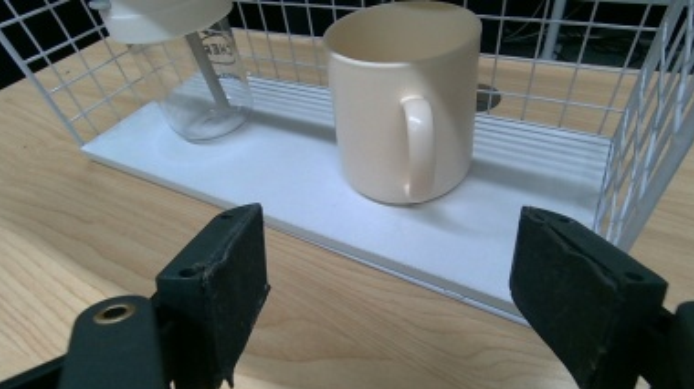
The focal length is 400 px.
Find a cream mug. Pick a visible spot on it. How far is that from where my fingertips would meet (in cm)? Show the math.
Where the fingertips would meet: pixel (388, 242), depth ≈ 11.2 cm
Cream mug: pixel (402, 46), depth ≈ 23.8 cm
Ahead = object depth - fingertip depth = 23.8 - 11.2 = 12.6 cm
Right of the fingertips ≈ 1.8 cm
Down from the fingertips ≈ -11.0 cm
Straight-line distance = √(ahead² + right² + down²) = √(12.6² + 1.8² + (-11.0)²) = 16.8 cm
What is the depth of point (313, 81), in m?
0.40
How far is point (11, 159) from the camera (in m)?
0.37
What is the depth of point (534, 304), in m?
0.09
